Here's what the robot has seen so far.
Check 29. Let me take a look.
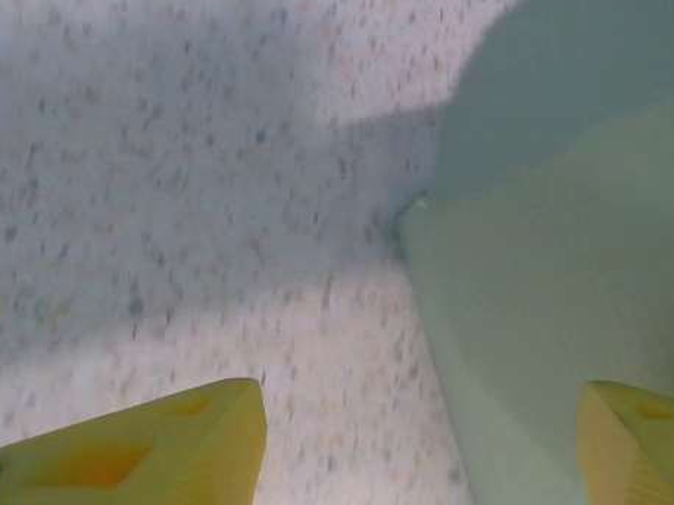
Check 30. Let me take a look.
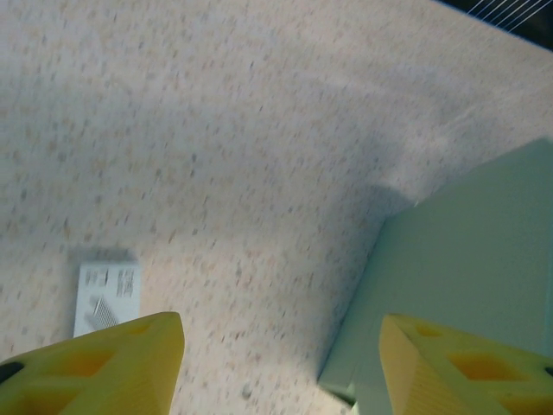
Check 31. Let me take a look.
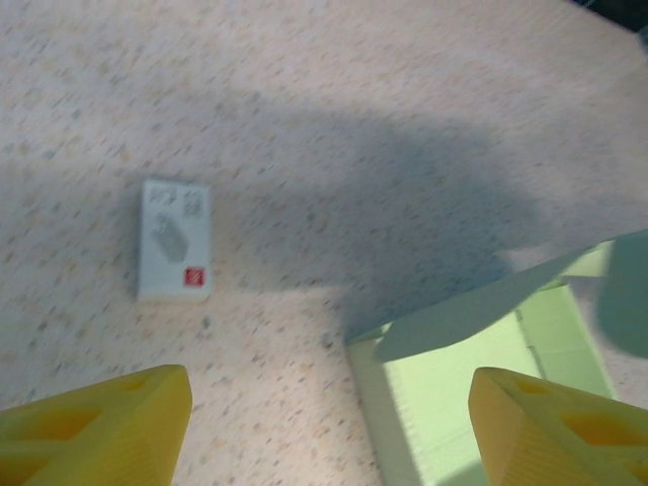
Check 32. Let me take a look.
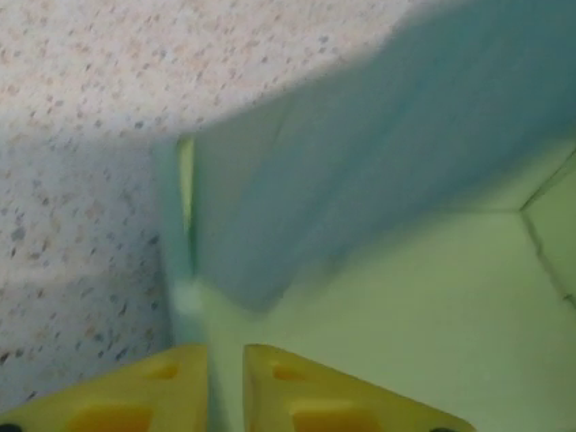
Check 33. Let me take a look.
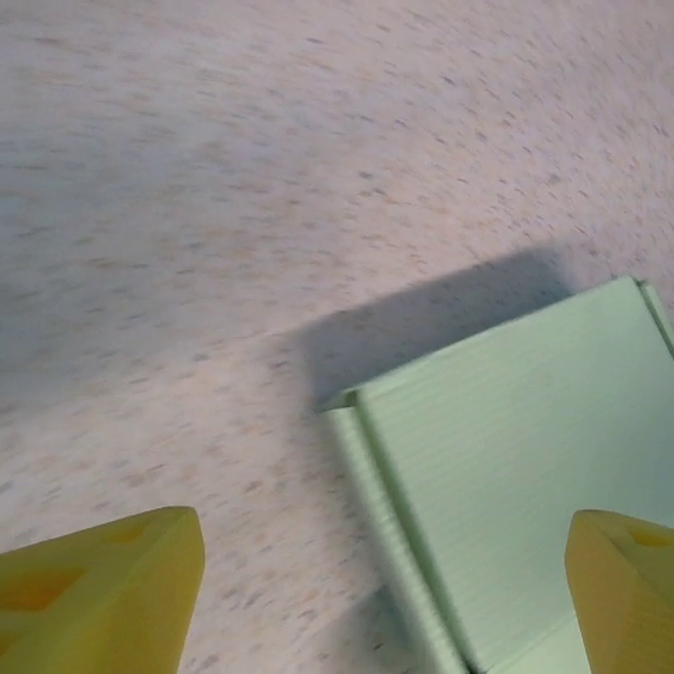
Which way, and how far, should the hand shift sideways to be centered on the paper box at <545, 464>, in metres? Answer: Right by 0.06m.
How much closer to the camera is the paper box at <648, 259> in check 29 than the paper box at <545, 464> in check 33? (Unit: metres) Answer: 0.11m.
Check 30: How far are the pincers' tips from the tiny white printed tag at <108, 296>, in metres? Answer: Roughly 0.12m.
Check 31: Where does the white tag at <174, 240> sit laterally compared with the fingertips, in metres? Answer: Left by 0.07m.
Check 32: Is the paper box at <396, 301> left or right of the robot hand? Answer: Right.
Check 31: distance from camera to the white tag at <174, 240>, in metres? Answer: Roughly 0.18m.
